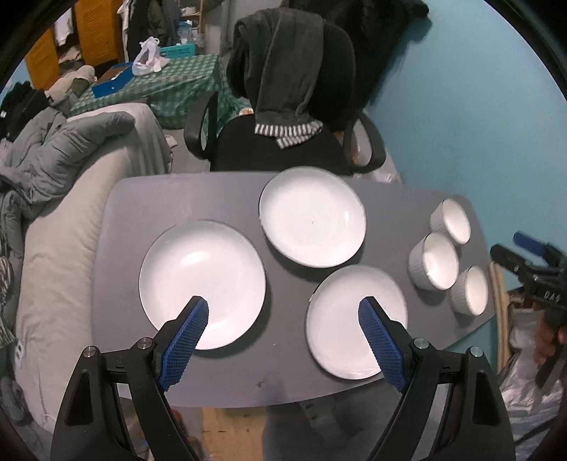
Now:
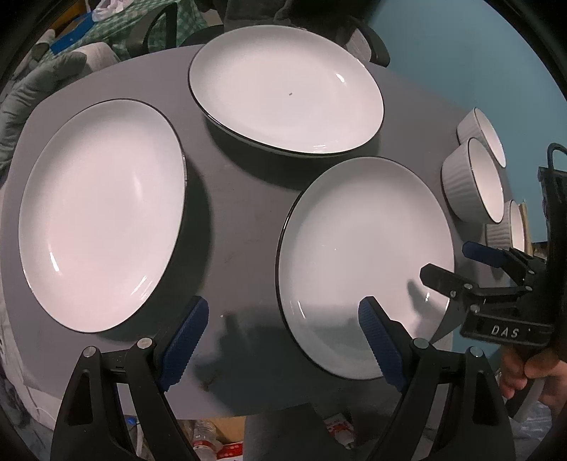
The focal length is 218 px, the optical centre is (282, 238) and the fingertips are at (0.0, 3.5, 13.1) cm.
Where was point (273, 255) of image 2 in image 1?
[303, 315]
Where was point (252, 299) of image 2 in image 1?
[289, 338]
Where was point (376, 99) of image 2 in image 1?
[361, 228]
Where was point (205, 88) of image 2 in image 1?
[266, 220]
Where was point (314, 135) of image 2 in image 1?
[325, 251]
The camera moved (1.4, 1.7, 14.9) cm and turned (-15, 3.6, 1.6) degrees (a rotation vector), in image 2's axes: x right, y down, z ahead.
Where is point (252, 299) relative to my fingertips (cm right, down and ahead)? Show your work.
Same point in image 1: (289, 338)
Lens distortion: too large to triangulate
Depth ≈ 13.4 cm
Right of the camera ≈ -2.0 cm
Down from the camera ≈ 3.9 cm
Offset = (right, down, depth) − fingertips = (-2.0, 3.9, 13.4) − (0.0, 3.5, 13.1) = (-2.0, 0.4, 0.3) cm
Between the fingers? yes
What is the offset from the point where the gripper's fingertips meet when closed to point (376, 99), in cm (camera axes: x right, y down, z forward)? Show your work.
Same point in image 1: (361, 228)
Lens distortion: too large to triangulate
Depth ≈ 14.7 cm
Right of the camera ≈ 8.1 cm
Down from the camera ≈ -12.0 cm
Offset = (right, down, depth) − fingertips = (8.1, -12.0, 14.7) − (0.0, 3.5, 13.1) = (8.1, -15.5, 1.6) cm
Between the fingers? no
